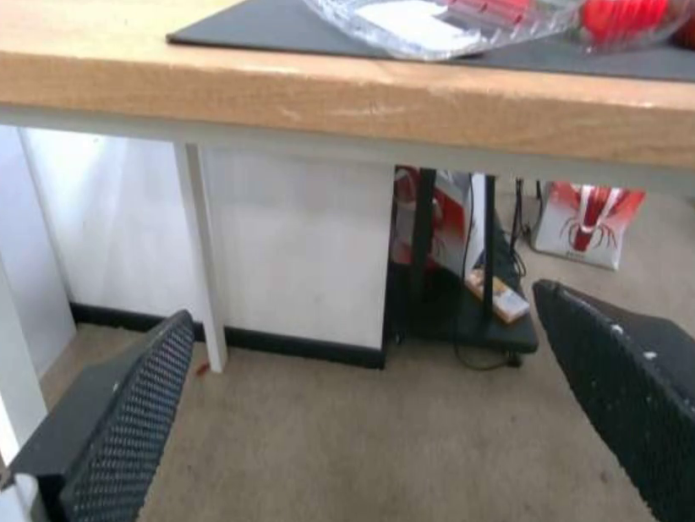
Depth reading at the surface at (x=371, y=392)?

about 1.039 metres

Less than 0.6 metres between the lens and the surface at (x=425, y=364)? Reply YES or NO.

NO

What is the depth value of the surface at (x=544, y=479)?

about 0.897 metres

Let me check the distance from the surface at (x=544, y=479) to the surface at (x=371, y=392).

about 0.405 metres

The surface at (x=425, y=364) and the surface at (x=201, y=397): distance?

about 0.588 metres

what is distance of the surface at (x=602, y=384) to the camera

about 0.090 metres

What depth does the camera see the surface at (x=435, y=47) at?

about 0.205 metres

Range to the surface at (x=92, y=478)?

about 0.074 metres

